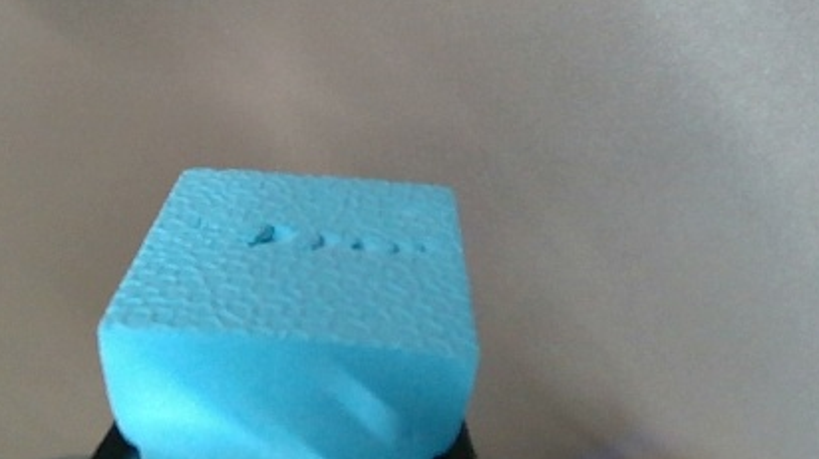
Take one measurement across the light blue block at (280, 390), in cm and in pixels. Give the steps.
Real span ≈ 5.8 cm
Opposite edges: (106, 376), (467, 405)
Span in pixels = sqrt((467 - 106)^2 + (405 - 376)^2) = 362 px
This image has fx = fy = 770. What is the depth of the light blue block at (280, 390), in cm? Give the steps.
Distance = focal length * real span / span in pixels = 770 * 5.8 / 362 = 12.3 cm
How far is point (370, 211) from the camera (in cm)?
15.9
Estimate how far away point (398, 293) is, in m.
0.13
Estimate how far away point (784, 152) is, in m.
0.30
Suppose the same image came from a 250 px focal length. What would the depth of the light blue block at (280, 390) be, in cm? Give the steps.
Distance = focal length * real span / span in pixels = 250 * 5.8 / 362 = 4.0 cm
